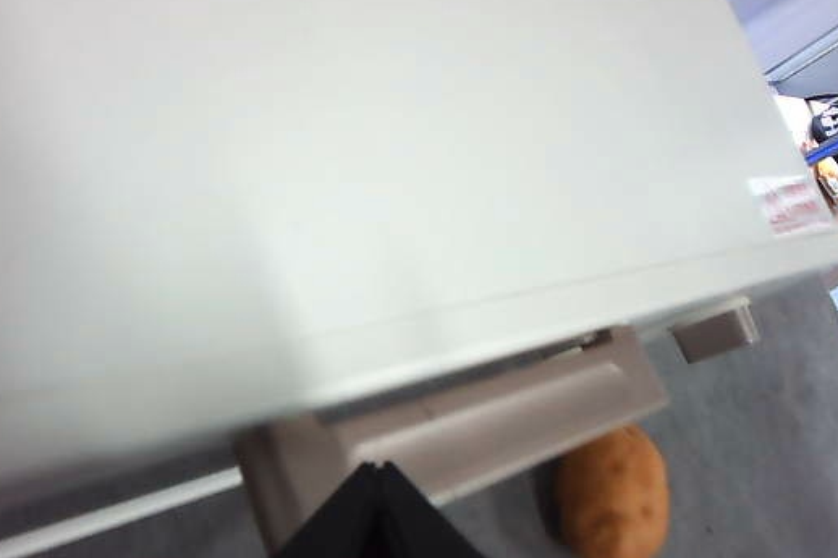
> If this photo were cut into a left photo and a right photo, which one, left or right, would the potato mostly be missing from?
left
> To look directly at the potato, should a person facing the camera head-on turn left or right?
left
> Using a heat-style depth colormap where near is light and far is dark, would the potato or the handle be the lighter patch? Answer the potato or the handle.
the handle
